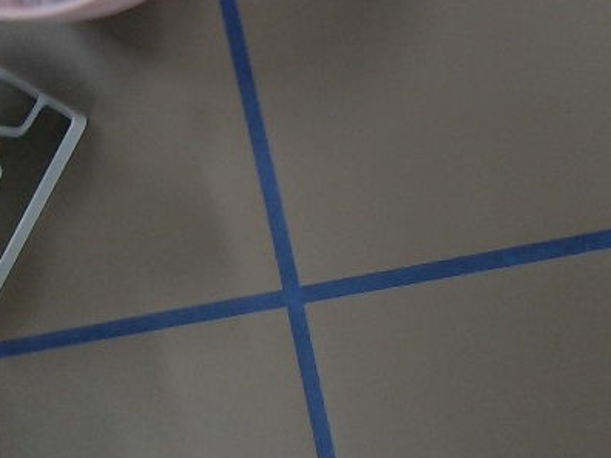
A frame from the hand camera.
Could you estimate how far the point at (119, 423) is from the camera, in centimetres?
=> Approx. 42.9 cm
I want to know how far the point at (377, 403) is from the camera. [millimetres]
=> Approx. 400 mm
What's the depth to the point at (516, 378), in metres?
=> Approx. 0.385 m
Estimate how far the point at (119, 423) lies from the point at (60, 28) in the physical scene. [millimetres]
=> Approx. 235 mm
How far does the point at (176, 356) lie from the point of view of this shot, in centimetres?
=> Approx. 42.0 cm
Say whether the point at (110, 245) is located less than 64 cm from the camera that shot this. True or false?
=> True
